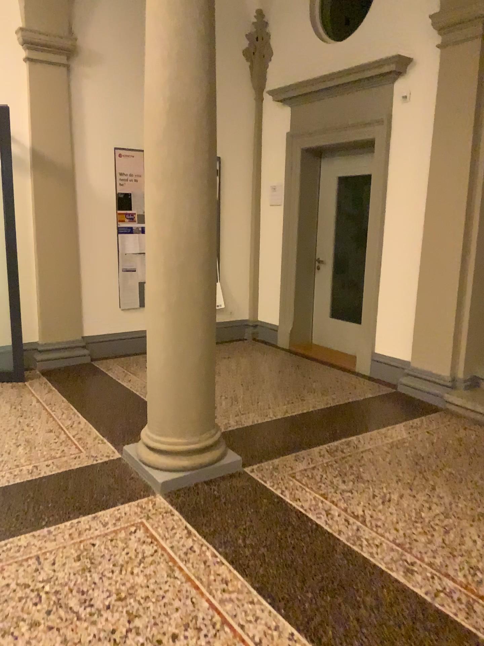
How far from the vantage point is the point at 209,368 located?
10.2 feet

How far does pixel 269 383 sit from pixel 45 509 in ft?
7.81

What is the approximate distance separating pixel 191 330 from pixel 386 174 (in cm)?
268

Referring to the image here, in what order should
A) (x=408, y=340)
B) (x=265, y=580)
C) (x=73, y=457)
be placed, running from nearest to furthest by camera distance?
(x=265, y=580) → (x=73, y=457) → (x=408, y=340)

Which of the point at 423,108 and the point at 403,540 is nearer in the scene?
the point at 403,540

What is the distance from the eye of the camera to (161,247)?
281 cm

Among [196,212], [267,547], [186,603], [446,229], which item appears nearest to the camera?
[186,603]

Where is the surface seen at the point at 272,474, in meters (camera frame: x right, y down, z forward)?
(0.18, 0.90, 3.05)

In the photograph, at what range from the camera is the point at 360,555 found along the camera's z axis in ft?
7.67

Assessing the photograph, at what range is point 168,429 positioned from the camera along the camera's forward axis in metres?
2.99

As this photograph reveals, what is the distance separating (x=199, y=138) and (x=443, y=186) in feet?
7.46

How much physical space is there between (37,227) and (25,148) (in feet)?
2.24

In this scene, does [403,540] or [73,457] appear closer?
[403,540]

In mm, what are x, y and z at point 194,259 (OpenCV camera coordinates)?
(-250, -298, 2859)

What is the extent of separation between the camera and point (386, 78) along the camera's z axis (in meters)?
4.60

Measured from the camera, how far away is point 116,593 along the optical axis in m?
2.08

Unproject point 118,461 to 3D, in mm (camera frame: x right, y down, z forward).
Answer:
(-712, 847, 3115)

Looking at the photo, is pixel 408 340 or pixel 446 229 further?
pixel 408 340

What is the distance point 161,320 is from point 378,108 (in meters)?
3.12

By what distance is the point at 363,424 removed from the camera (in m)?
3.82

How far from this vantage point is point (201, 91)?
2.77 m

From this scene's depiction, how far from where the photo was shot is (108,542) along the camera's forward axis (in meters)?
2.38

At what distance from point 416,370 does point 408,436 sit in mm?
1061
